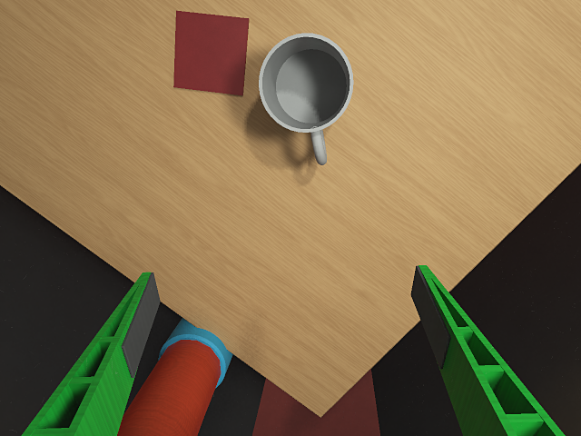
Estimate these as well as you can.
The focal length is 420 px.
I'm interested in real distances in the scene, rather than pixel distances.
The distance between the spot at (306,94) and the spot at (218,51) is 11 centimetres.
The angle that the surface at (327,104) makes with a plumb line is 90°.
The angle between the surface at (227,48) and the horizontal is 0°.
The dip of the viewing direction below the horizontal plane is 73°.
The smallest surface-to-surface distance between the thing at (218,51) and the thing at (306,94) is 3 centimetres.
